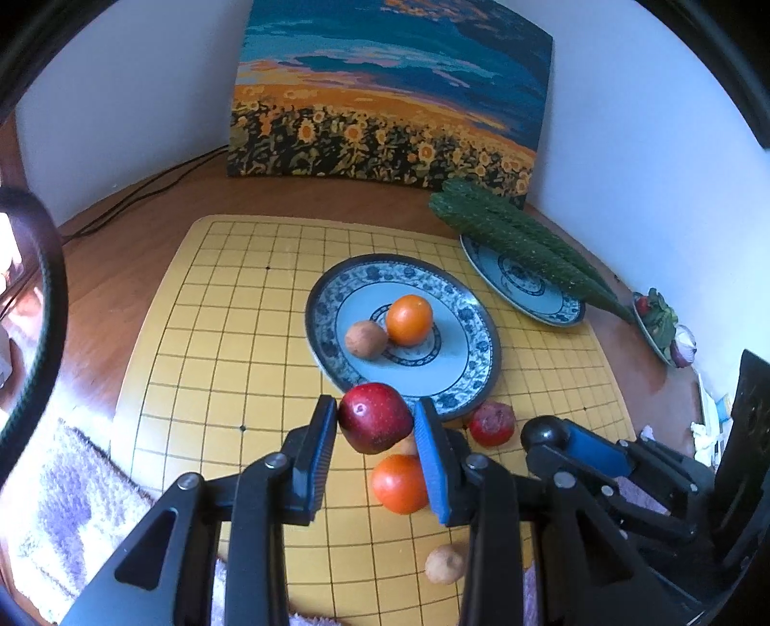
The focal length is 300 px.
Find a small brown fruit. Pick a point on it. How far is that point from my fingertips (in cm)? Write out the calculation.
Where the fingertips would meet: pixel (372, 404), depth: about 13.1 cm
Small brown fruit: pixel (365, 337), depth: about 18.0 cm
Ahead = object depth - fingertip depth = 18.0 - 13.1 = 4.9 cm
Right of the fingertips: about -0.4 cm
Down from the fingertips: about -2.9 cm
Total distance = sqrt(ahead^2 + right^2 + down^2) = sqrt(4.9^2 + (-0.4)^2 + (-2.9)^2) = 5.7 cm
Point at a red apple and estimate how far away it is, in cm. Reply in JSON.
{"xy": [375, 418], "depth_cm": 11.2}
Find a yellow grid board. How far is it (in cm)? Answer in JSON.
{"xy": [223, 374], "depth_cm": 16.8}
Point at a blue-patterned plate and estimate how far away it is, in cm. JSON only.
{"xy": [453, 368], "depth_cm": 20.7}
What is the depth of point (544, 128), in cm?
39.9
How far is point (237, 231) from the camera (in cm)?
25.3
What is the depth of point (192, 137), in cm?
30.3
